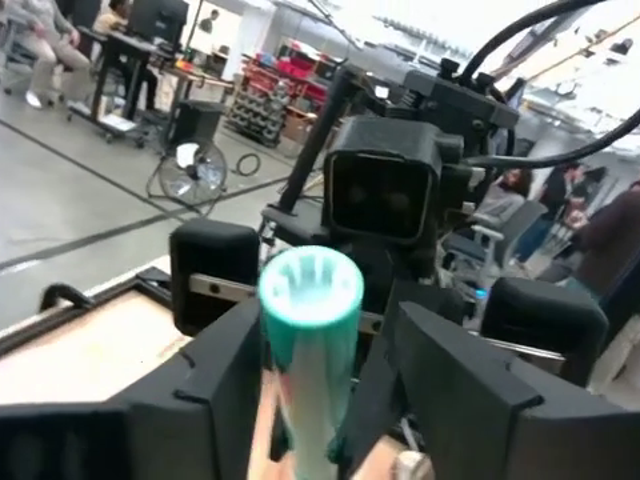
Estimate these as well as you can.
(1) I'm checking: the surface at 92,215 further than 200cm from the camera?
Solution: yes
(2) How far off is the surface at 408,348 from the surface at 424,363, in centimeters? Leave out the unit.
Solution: 0.9
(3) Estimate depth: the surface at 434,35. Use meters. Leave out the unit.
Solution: 4.865
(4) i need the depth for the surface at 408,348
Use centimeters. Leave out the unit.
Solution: 9.8
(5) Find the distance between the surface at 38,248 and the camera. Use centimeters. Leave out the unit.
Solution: 219.1
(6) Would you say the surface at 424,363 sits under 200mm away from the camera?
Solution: yes
